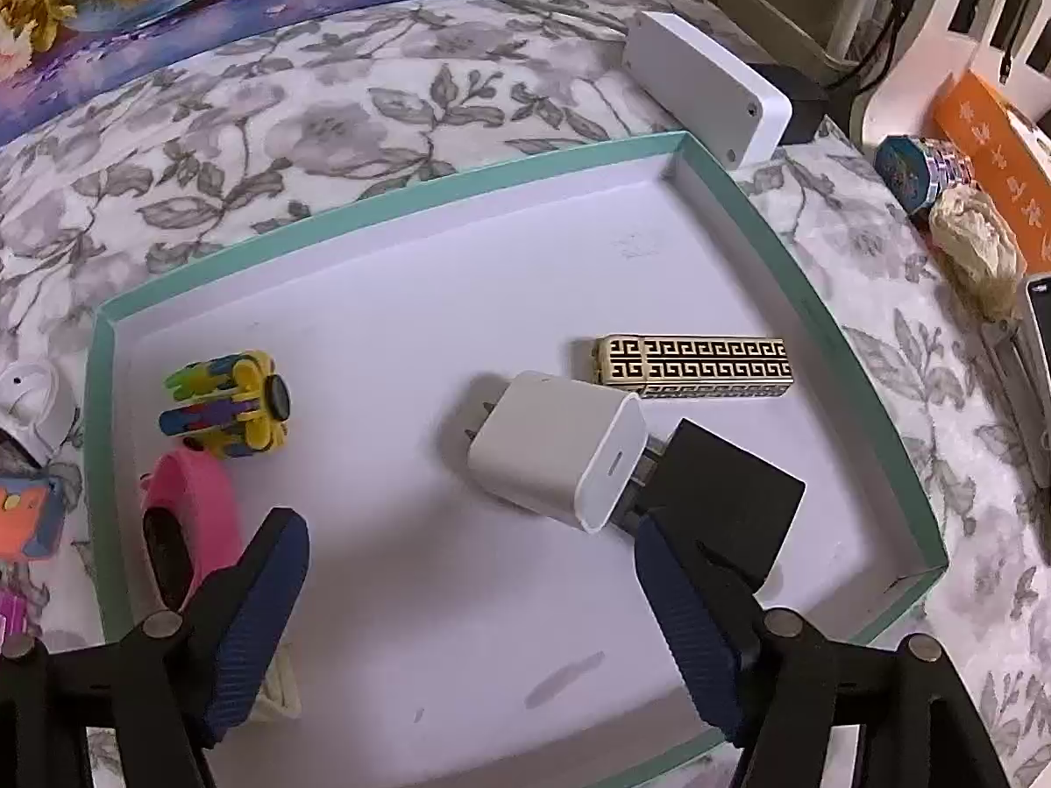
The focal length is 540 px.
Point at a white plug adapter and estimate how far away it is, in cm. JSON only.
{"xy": [559, 447], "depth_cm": 15.4}
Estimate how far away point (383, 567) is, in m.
0.175
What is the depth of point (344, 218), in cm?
21.4
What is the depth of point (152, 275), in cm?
23.7
